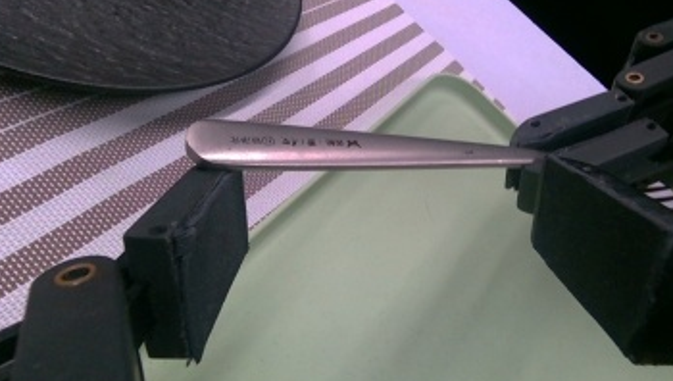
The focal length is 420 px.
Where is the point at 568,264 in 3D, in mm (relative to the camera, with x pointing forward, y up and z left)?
(87, -16, -49)

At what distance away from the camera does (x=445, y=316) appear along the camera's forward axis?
0.207 metres

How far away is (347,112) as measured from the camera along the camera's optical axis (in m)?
0.250

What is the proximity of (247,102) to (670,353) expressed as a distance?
19.9 cm

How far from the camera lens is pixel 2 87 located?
17.3 centimetres

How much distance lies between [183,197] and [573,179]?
0.077m

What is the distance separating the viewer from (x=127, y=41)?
7.66 inches

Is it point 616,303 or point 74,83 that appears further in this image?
point 74,83

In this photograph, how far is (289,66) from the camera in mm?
249

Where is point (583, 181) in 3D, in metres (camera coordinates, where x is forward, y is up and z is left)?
(0.082, 0.002, -0.049)

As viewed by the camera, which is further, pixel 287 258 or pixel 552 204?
pixel 287 258

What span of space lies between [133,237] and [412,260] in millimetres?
168

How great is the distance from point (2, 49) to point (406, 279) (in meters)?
0.195

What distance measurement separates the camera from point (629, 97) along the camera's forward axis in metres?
0.130

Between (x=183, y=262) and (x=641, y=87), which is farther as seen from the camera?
(x=641, y=87)

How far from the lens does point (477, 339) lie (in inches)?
8.22

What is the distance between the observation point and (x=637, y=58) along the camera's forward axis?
5.57 inches

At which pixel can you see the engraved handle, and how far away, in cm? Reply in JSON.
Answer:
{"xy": [325, 149], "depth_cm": 9.0}
